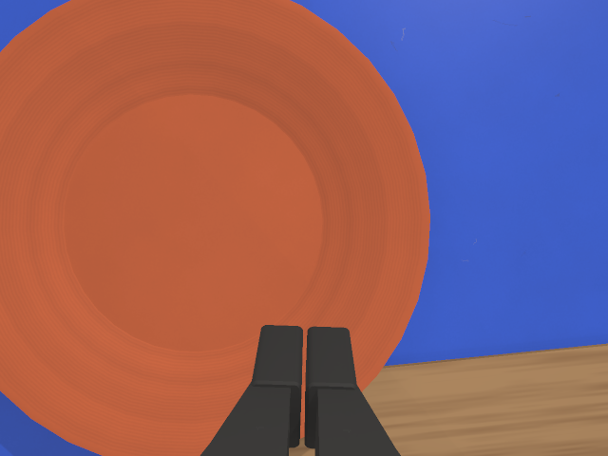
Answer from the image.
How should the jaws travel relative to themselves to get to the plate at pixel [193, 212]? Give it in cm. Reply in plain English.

That's 4.8 cm left, 0.8 cm up and 8.6 cm forward.

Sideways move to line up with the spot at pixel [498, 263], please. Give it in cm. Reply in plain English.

Should be 8.6 cm right.

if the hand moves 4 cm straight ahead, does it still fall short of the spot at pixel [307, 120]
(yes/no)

yes

